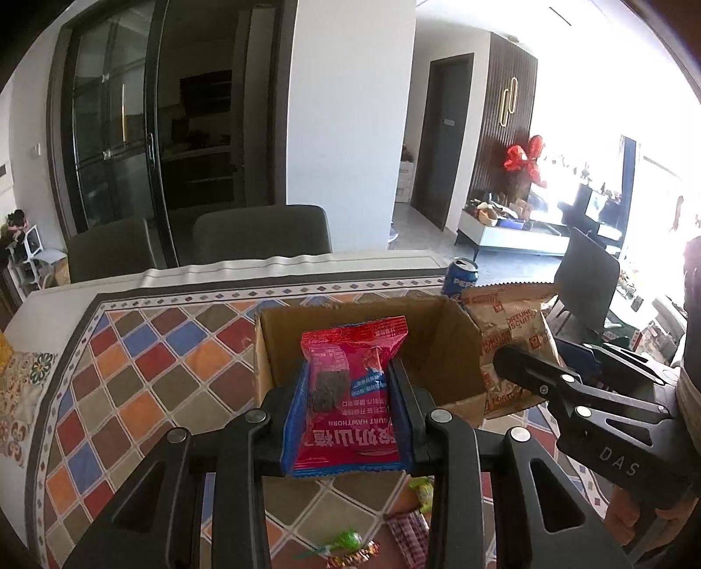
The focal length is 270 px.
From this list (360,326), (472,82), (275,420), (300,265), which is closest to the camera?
(275,420)

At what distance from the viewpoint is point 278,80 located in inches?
35.77

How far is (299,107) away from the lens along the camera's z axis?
3.358 ft

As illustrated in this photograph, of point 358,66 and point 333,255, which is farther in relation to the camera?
point 358,66

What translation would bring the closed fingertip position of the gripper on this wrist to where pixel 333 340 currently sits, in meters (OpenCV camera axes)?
(-0.007, -0.013, 0.003)

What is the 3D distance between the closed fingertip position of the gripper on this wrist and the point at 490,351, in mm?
85

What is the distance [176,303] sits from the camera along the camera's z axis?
19.50 inches

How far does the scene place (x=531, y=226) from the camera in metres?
2.313

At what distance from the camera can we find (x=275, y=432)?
0.075 meters

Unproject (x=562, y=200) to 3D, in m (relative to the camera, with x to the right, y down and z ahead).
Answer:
(2.741, -1.243, 2.445)

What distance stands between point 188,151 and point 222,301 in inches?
125.14

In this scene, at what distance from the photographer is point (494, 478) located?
6.2 centimetres

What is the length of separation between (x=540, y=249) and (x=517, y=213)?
2.022 ft

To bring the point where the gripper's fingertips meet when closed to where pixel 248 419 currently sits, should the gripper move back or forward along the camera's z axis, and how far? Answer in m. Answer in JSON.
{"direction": "back", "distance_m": 0.054}

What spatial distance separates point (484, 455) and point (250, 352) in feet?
1.343

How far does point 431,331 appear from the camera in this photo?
1.158ft

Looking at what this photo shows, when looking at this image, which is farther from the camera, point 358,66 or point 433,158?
point 433,158

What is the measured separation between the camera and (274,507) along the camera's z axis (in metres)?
0.231

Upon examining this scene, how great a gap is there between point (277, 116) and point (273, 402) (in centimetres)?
131.9

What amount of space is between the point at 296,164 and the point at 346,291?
933 millimetres

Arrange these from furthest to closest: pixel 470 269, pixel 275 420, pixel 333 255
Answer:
1. pixel 333 255
2. pixel 470 269
3. pixel 275 420

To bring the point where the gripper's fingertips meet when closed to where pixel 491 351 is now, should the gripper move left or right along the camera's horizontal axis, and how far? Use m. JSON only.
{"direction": "right", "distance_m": 0.085}

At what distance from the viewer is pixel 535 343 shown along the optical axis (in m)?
0.119

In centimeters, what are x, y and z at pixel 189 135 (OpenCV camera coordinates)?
(-196.2, -200.8, 246.8)

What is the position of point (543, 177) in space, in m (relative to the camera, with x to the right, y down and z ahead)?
(1.932, -1.184, 1.930)

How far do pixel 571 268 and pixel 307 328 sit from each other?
144.9cm

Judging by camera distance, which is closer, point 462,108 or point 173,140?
point 462,108
